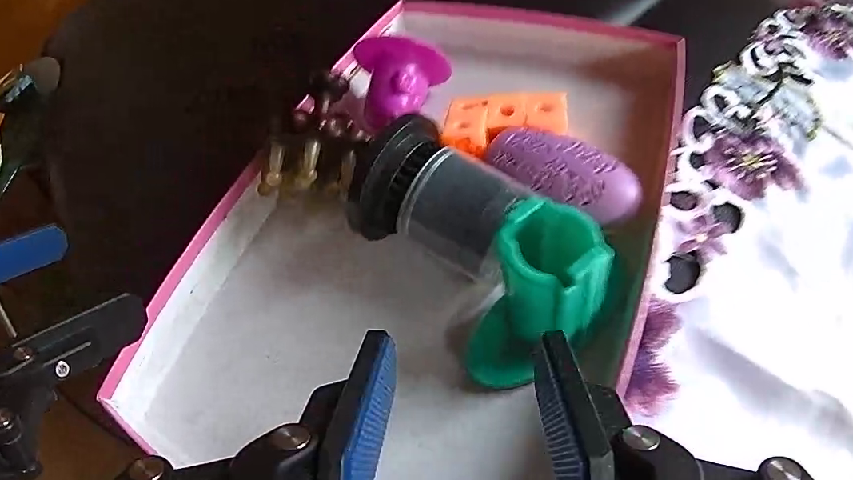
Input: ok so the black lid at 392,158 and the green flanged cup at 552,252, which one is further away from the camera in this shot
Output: The black lid is deeper.
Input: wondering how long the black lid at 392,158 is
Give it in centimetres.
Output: 5.3 cm end to end.
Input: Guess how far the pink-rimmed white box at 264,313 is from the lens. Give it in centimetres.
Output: About 21.1 cm from the camera.
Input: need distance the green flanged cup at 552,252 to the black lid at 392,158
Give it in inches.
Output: They're about 2.9 in apart.
